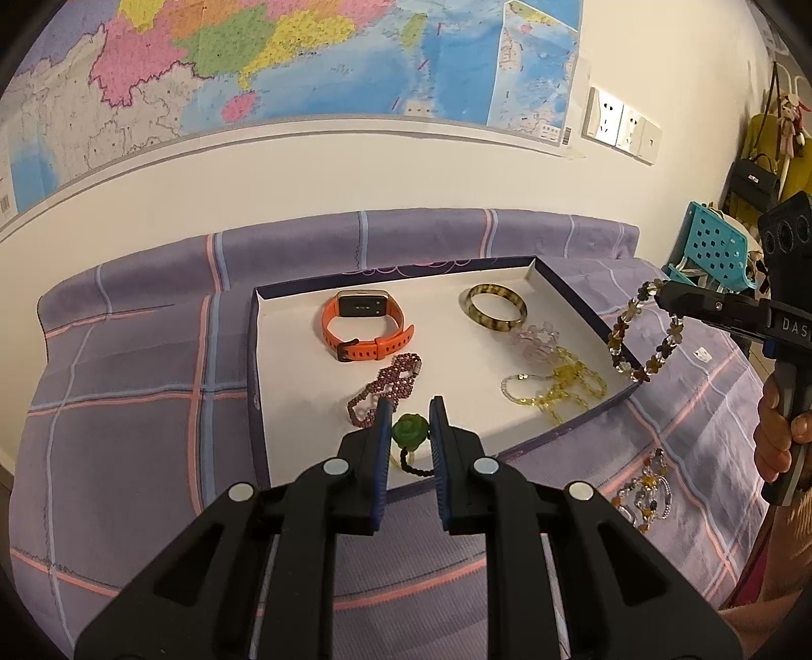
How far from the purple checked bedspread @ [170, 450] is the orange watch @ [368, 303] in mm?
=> 192 mm
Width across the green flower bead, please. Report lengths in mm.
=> 15 mm
